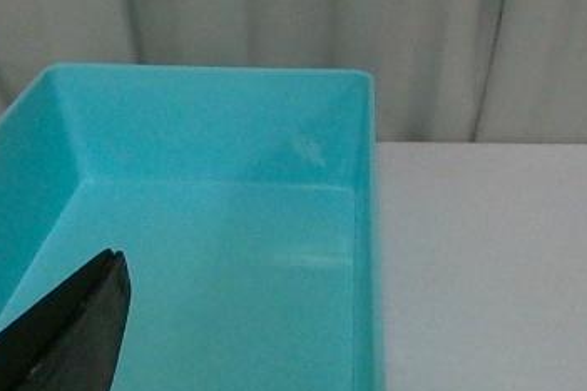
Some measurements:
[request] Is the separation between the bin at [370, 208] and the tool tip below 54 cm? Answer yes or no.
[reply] Yes
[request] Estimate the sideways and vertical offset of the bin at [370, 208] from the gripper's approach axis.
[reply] Right: 1.4 cm / down: 15.1 cm
